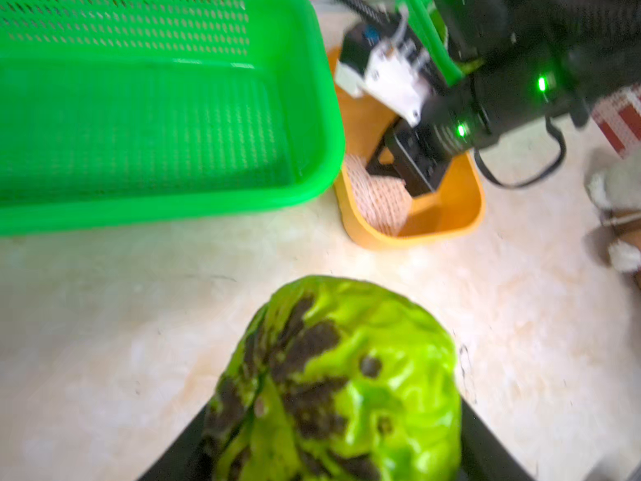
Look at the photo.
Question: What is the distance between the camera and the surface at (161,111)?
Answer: 0.322 meters

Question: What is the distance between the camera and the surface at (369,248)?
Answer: 0.324 meters

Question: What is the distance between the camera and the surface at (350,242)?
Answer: 0.325 meters

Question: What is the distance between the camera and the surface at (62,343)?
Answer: 0.245 meters

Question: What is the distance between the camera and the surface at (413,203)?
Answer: 0.354 meters

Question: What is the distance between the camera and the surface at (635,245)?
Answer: 0.363 meters

